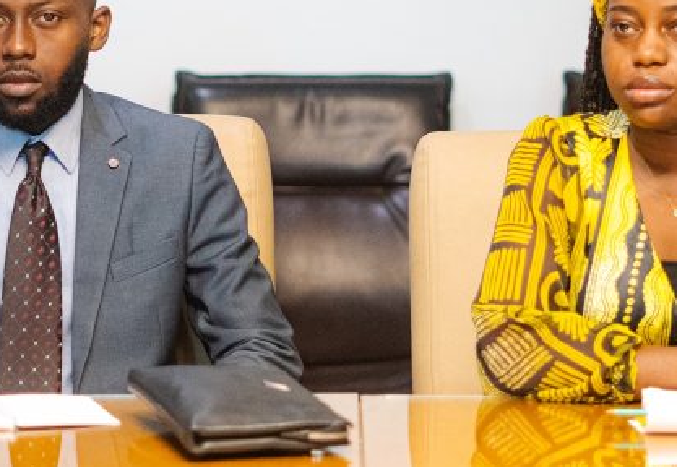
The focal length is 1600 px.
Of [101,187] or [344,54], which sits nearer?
[101,187]

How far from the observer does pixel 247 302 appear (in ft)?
7.97

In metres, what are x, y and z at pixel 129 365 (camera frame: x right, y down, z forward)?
(-0.31, 0.20, 2.43)

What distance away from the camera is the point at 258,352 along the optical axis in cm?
237

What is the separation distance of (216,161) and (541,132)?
0.52m

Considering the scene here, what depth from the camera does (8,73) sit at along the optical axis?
2.47m

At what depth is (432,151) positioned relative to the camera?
7.60 feet

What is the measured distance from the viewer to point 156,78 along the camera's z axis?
389cm

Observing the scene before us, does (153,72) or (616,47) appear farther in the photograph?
(153,72)

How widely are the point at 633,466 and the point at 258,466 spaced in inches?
14.3

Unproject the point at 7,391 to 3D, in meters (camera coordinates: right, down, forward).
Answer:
(-0.49, 0.23, 2.38)

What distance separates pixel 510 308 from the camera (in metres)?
2.09

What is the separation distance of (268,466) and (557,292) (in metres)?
0.69

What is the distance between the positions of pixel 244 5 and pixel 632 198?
1855 mm

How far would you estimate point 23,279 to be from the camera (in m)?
2.41

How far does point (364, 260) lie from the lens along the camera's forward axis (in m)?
3.39

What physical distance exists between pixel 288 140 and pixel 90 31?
852mm

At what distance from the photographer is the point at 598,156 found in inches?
89.4

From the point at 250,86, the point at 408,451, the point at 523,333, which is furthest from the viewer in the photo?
the point at 250,86

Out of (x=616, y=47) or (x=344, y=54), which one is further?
(x=344, y=54)

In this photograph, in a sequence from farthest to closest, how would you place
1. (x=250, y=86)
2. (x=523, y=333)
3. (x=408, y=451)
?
(x=250, y=86), (x=523, y=333), (x=408, y=451)

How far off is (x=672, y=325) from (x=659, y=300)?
0.04 m

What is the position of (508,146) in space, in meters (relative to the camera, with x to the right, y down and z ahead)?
(0.25, -0.13, 2.34)
